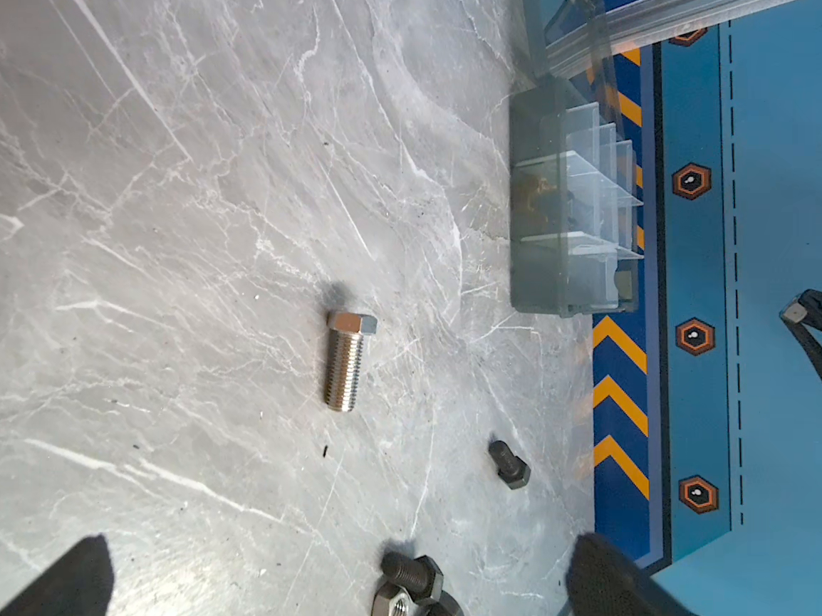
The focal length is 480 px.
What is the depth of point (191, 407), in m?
0.202
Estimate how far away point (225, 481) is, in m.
0.214
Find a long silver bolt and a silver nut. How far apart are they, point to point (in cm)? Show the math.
Long silver bolt: at (352, 326), depth ≈ 25.0 cm
Silver nut: at (394, 608), depth ≈ 29.7 cm
Difference in the image plane ≈ 16.9 cm
Depth difference = 29.7 − 25.0 = 4.7 cm
Total distance = √(difference in the image plane² + depth difference²) = √(16.9² + 4.7²) = 17.5 cm
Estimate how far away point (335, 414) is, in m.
0.268
